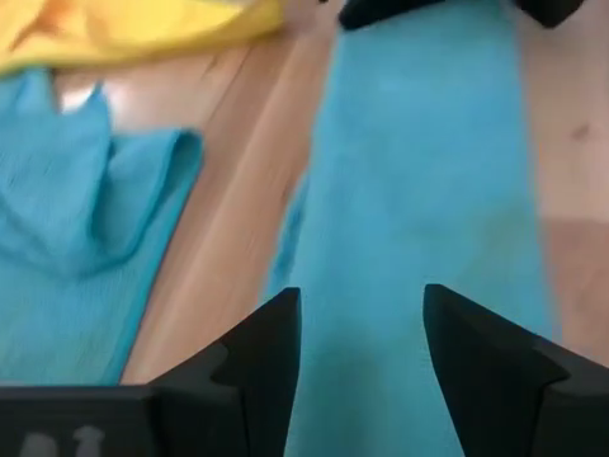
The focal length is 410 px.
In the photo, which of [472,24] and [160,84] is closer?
[472,24]

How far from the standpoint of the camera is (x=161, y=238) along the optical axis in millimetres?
206

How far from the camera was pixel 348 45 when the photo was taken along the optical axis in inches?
10.40

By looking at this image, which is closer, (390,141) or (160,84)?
(390,141)

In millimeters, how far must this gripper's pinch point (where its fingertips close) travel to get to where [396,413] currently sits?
51

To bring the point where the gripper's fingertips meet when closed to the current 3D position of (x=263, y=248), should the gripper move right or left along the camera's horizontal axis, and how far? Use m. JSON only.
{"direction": "left", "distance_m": 0.034}

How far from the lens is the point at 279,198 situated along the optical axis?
0.673 ft

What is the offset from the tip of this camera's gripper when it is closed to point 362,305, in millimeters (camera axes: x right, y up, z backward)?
(8, -10, -52)

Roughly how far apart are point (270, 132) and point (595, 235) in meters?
0.17

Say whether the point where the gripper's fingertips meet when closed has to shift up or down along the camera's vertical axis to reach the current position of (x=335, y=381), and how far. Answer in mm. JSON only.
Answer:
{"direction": "down", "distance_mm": 35}

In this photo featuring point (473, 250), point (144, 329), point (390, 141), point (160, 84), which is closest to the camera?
point (473, 250)

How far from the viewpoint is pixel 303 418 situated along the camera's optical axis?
14.2cm

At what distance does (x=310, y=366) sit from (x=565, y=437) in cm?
10.8

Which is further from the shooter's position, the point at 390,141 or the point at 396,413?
the point at 390,141

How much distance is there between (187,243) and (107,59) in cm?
20.8

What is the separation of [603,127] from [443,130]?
0.229 feet

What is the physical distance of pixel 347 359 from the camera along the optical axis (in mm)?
149

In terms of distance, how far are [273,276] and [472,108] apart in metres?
0.13

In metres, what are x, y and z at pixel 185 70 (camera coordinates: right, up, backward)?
(-0.086, 0.114, -0.301)

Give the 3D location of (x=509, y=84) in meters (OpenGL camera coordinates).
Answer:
(0.107, 0.075, -0.209)

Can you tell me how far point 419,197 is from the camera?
183 mm

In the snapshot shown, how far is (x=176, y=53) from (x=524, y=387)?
325 mm

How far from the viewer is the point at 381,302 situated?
0.521ft

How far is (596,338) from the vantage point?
0.13 metres

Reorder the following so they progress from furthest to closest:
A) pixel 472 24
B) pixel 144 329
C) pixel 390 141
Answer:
pixel 472 24
pixel 390 141
pixel 144 329

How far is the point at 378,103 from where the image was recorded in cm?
22.5

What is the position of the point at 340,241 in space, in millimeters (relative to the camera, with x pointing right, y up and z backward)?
(16, -6, -180)
